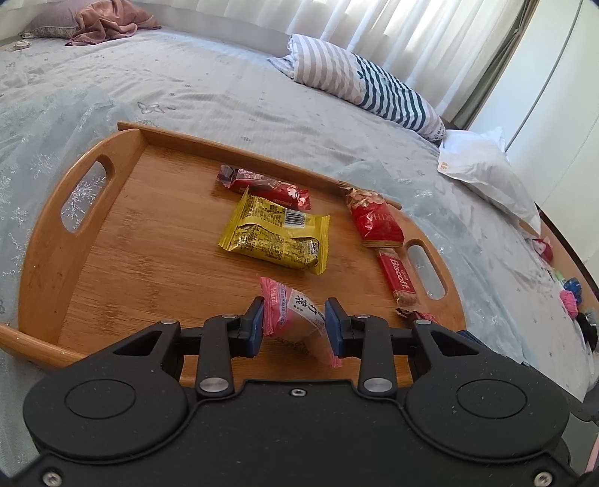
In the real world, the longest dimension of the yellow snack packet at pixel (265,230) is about 8cm.
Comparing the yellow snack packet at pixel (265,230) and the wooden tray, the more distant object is the yellow snack packet.
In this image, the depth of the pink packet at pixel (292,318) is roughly 14cm.
